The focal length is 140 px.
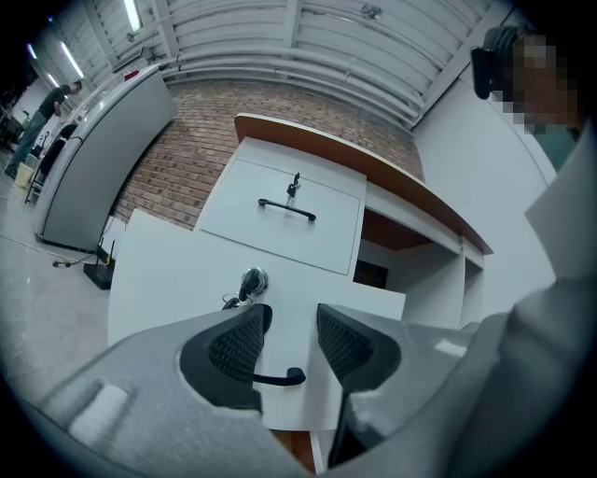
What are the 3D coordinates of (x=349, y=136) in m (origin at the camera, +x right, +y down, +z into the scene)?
(0.518, -0.930, 1.114)

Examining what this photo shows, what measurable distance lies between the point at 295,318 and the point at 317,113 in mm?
1681

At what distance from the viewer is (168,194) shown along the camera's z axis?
0.783 metres

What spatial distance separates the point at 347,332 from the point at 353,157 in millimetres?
342

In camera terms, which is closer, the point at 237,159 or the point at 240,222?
the point at 240,222

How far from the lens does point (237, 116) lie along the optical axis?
0.251 meters

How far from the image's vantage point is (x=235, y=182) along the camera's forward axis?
0.274 m

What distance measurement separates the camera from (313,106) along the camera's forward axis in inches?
46.08

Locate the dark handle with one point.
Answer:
(274, 379)

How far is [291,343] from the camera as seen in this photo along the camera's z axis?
0.099 m

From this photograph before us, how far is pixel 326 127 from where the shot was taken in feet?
3.613

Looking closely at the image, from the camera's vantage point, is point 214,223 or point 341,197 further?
point 341,197

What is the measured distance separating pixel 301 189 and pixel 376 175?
203mm

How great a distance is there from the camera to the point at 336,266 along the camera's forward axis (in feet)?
0.857

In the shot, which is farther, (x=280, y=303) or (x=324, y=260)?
(x=324, y=260)

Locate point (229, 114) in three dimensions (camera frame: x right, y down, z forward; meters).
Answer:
(-0.614, -1.149, 1.015)

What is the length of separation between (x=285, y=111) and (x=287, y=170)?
4.332 ft

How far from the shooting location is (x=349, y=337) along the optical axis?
0.064 m
